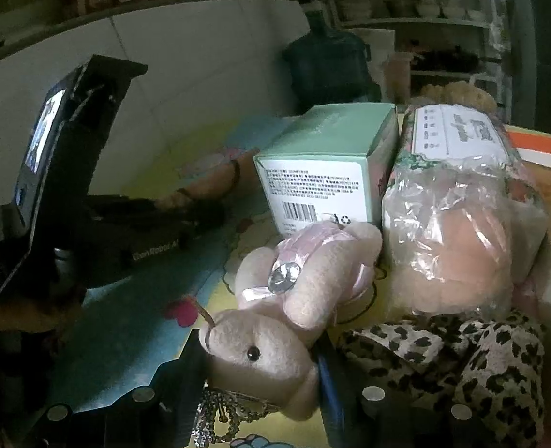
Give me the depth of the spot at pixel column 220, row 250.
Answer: 0.212 m
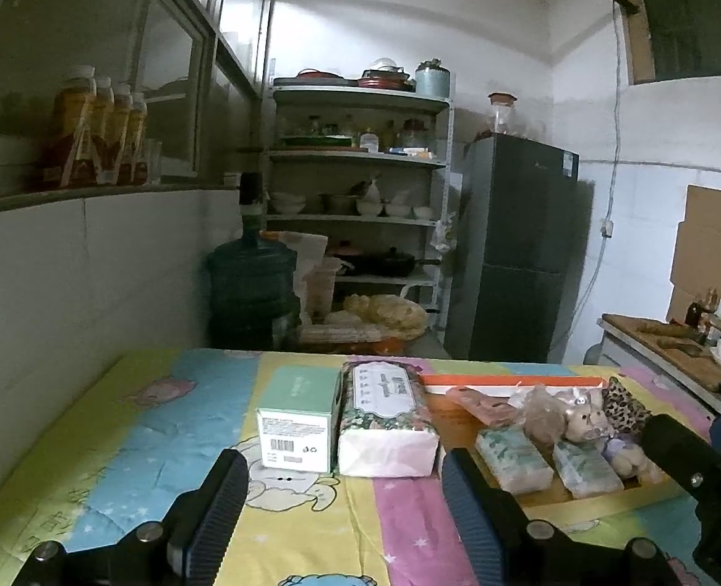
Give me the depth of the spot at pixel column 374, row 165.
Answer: 2.245 m
